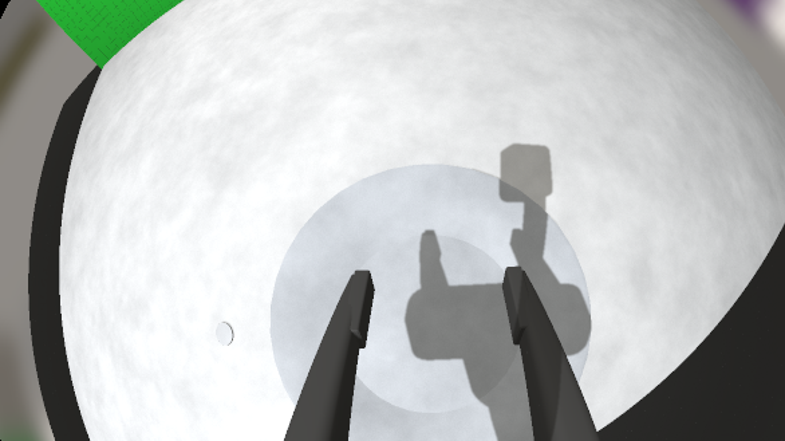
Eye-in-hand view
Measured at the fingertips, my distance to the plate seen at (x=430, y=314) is 99 millimetres.
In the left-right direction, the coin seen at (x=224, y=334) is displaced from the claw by 178 millimetres to the left.
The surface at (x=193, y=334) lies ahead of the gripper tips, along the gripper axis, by 17 millimetres.
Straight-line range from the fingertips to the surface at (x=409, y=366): 113 millimetres.
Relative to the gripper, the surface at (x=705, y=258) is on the right.
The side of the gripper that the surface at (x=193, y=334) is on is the left.
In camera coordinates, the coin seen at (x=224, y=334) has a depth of 201 millimetres.
